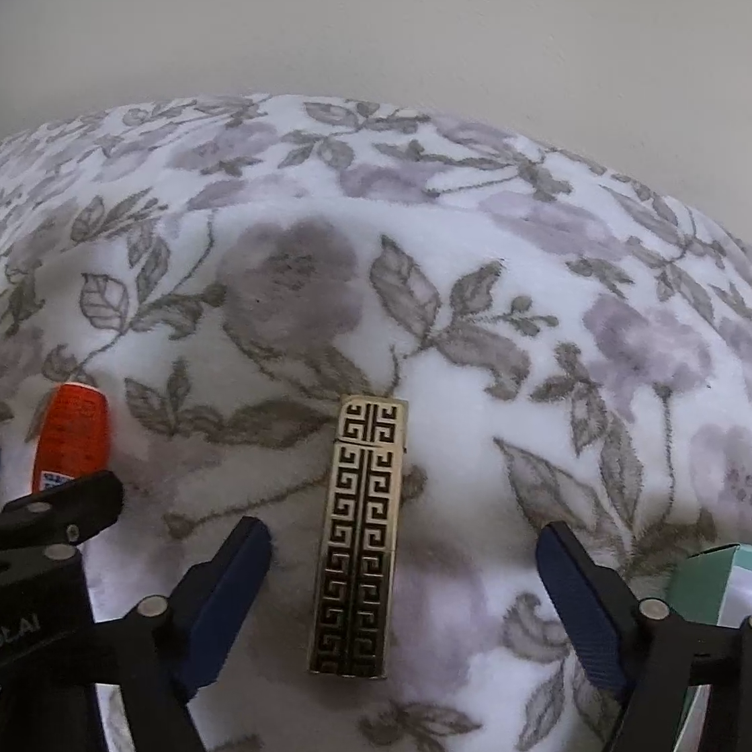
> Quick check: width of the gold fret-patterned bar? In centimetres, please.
2.0 cm
